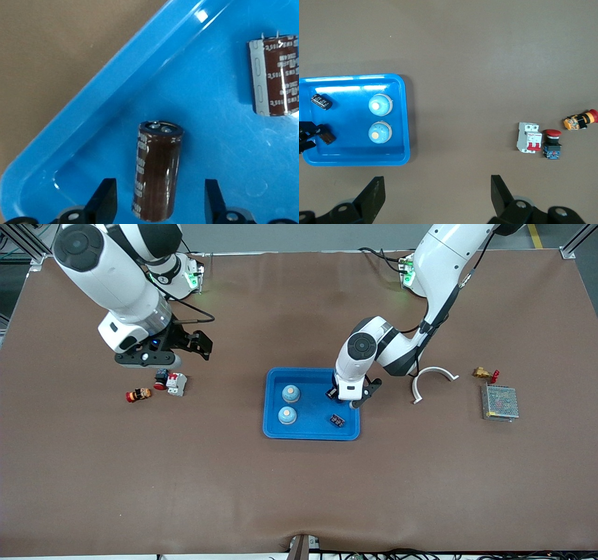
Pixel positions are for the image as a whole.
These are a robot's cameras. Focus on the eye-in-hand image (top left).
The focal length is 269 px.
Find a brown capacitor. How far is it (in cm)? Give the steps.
Position in the image: (158, 170)
Edges: (149, 221), (162, 121)
Size in pixels = sqrt((162 - 149)^2 + (221 - 121)^2) = 101 px
Real size ≈ 6.7 cm
Depth = focal length * real size / size in pixels = 269 * 6.7 / 101 = 17.8 cm
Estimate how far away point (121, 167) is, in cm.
19.7
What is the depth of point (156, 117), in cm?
18.8
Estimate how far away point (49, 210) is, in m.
0.185
